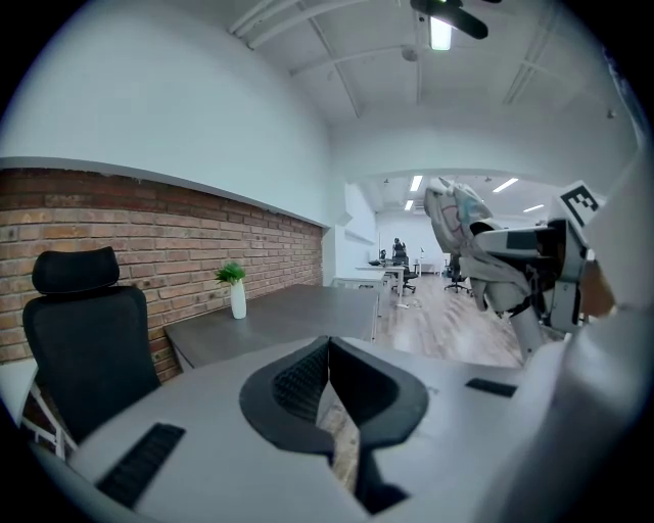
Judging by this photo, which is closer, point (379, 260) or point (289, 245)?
point (289, 245)

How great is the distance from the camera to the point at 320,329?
2.057 feet

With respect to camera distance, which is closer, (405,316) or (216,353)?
(216,353)

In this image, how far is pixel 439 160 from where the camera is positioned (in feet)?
5.08

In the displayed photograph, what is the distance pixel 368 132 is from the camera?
1.86 meters

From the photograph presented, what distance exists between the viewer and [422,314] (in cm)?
237.7

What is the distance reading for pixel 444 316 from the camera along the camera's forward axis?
2183mm

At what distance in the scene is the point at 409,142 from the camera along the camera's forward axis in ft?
5.47

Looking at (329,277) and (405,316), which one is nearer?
(329,277)

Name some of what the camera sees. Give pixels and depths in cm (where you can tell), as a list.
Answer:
- brick wall (153, 236)
- black office chair (82, 328)
- small green plant (230, 273): 64.1 cm
- white vase (239, 300): 70.5 cm

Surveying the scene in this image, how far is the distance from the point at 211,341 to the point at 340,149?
2.63m

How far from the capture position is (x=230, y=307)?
32.87 inches

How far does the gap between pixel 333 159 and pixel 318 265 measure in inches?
62.82

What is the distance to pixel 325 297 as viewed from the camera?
1.09m

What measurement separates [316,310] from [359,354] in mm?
807

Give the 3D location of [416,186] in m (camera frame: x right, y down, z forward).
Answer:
(2.582, -2.137, 3.776)

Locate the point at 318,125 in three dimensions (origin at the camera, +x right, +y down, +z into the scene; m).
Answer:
(-0.101, -1.868, 1.706)

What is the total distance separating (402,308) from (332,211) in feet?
7.23
